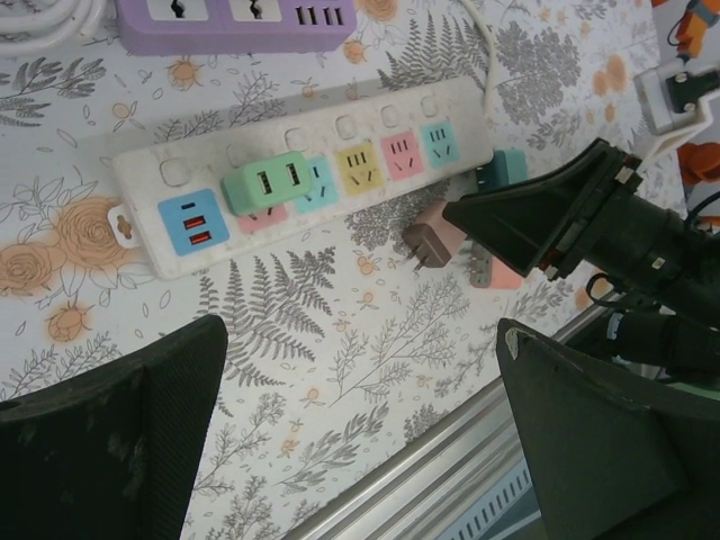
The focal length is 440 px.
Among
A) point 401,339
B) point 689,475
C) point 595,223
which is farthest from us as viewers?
point 401,339

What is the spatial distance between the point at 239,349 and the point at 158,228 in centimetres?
10.4

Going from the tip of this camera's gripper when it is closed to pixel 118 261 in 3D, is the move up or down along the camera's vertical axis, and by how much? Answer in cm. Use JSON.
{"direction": "up", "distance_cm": 2.5}

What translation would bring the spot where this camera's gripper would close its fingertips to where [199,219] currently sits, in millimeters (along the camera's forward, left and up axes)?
(121, 97, 50)

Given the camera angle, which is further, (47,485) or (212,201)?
(212,201)

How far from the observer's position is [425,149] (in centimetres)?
35.8

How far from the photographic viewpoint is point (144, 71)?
279 mm

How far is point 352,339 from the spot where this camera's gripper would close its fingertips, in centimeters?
21.5

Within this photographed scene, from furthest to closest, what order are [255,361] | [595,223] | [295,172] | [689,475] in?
[255,361] > [595,223] > [295,172] > [689,475]

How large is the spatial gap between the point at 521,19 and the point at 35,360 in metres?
0.526

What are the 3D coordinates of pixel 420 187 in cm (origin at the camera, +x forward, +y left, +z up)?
(35.6, -5.2, 6.8)

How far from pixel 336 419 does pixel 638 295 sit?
0.441 m

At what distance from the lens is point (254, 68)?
31.6cm

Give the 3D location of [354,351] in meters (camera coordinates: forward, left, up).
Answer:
(0.362, 0.001, -0.066)

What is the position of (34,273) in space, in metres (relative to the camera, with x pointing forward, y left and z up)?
(0.251, 0.185, -0.002)

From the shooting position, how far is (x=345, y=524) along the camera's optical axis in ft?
1.182

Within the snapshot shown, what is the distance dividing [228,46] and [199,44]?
21mm

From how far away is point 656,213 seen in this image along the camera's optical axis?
289mm

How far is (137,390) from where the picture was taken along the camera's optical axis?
9.2 centimetres

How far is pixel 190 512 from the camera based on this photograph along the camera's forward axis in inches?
11.70

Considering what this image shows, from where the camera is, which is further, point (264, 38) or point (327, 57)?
point (327, 57)

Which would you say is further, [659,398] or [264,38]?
[264,38]

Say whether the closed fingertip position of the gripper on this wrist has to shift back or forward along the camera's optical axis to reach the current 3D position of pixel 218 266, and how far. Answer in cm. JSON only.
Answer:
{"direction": "forward", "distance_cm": 15.5}

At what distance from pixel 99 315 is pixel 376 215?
0.707 ft

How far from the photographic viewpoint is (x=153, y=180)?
25.5 cm

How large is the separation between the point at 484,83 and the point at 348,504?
408 mm

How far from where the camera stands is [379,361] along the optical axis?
1.230ft
